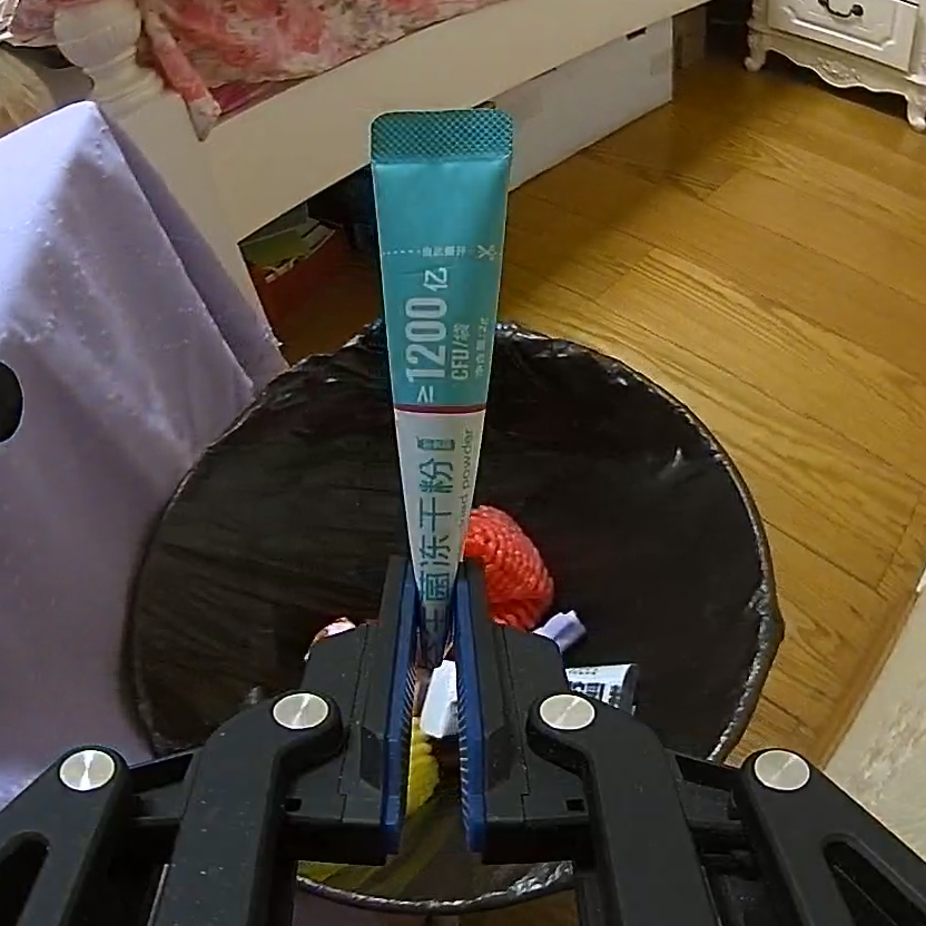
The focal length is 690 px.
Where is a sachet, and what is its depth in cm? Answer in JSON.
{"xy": [442, 316], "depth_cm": 10.7}
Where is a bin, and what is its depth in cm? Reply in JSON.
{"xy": [748, 516], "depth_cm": 25.3}
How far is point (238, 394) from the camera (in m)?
0.463
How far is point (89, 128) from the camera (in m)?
0.341
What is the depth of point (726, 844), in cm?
6.1
